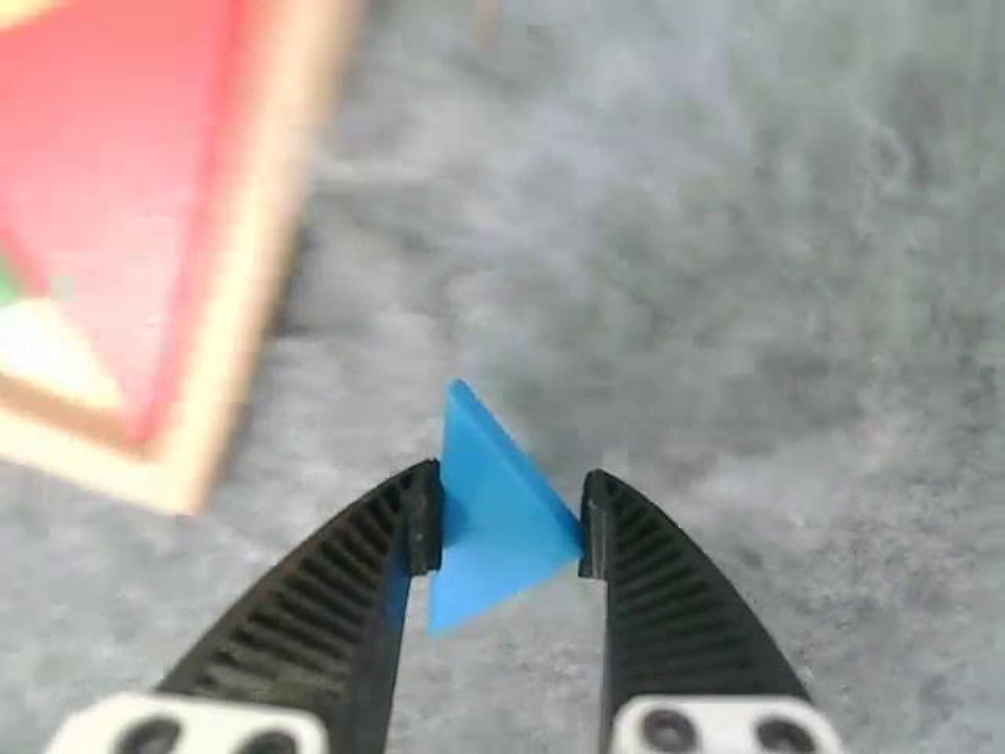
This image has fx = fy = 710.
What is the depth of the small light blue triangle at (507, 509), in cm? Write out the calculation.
Real size ~ 2.2 cm
Edge pixels: (443, 506), (573, 514)
Apparent size = sqrt((573 - 443)**2 + (514 - 506)**2) = 130 px
Depth = focal length * real size / apparent size = 710 * 2.2 / 130 = 12.0 cm
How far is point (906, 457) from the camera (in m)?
0.145
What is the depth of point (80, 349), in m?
0.136
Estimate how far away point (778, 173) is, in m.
0.122
